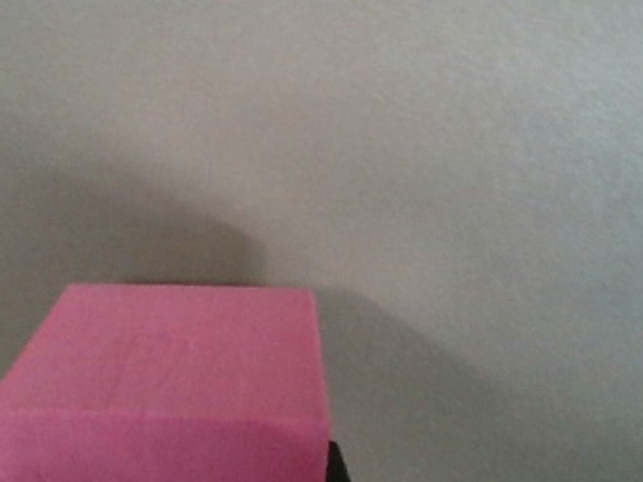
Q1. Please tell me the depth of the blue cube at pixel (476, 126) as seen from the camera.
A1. not in the image

